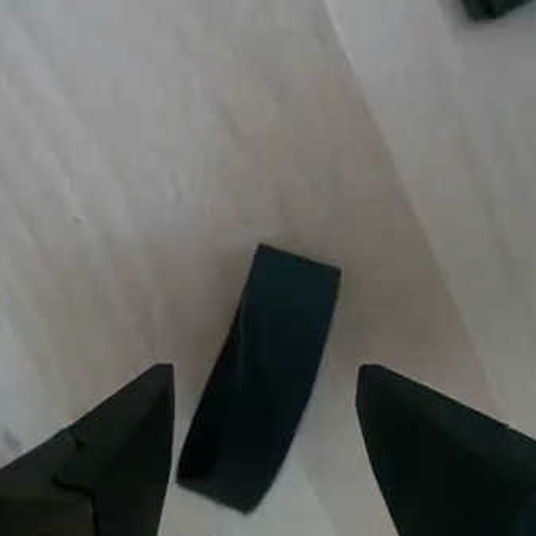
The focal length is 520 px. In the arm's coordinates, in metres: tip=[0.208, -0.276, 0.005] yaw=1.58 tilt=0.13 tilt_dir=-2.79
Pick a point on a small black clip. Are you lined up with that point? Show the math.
Small black clip: pixel (263, 377)
Spot straight below the gripper: (268, 380)
Offset right in the picture ≈ -0.001 m
Offset up in the picture ≈ 0.002 m
Picture right, in the arm's axes = (cos(yaw), sin(yaw)) = (cos(1.58), sin(1.58)) = (-0.009, 1.000)
Picture up, in the arm's axes = (-sin(yaw), cos(yaw)) = (-1.000, -0.009)
Move = offset right × picture right + offset up × picture up = -0.001 × (-0.009, 1.000) + 0.002 × (-1.000, -0.009) = (-0.002, -0.001) m
Goal = tip + move = (0.208, -0.276) + (-0.002, -0.001) = (0.206, -0.277) m
Length of the move = √((-0.002)² + (-0.001)²) = 0.002 m
Lined up (within 0.02 m)? 0.002 < 0.02, so yes
